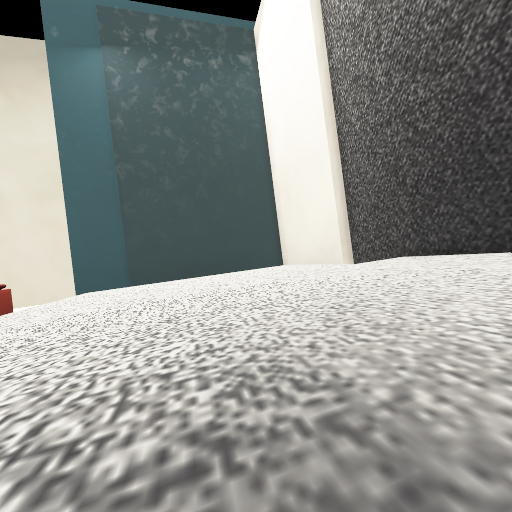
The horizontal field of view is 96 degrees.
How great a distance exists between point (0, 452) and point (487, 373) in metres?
0.13

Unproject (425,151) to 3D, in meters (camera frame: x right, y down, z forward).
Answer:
(0.346, -0.213, 0.469)

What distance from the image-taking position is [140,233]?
985 millimetres

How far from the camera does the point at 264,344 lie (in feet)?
0.35

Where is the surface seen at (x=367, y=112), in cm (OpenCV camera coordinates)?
(29.0, -37.3, 59.7)

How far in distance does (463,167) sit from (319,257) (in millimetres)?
470

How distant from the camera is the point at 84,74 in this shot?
37.72 inches

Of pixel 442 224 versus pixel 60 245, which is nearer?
pixel 442 224

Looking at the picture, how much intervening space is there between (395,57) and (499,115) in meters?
0.28

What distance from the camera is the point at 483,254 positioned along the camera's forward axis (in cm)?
38.3

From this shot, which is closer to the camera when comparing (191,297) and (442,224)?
(191,297)

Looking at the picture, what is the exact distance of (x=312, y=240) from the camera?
85.9 cm

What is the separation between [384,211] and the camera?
0.58 m

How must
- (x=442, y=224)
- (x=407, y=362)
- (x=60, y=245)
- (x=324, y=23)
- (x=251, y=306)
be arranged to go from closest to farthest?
(x=407, y=362) → (x=251, y=306) → (x=442, y=224) → (x=324, y=23) → (x=60, y=245)

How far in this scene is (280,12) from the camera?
2.906ft

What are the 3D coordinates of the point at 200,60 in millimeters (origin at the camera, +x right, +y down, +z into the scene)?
(-262, -924, 1085)

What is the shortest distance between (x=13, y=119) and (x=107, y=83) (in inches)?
40.96

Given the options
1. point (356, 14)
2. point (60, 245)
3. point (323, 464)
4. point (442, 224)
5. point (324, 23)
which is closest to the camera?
point (323, 464)

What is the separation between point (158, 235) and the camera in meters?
1.00

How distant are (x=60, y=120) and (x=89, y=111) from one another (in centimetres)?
11.4

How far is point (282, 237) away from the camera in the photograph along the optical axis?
1128mm

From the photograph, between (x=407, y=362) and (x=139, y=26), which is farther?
(x=139, y=26)

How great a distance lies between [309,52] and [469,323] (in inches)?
36.94
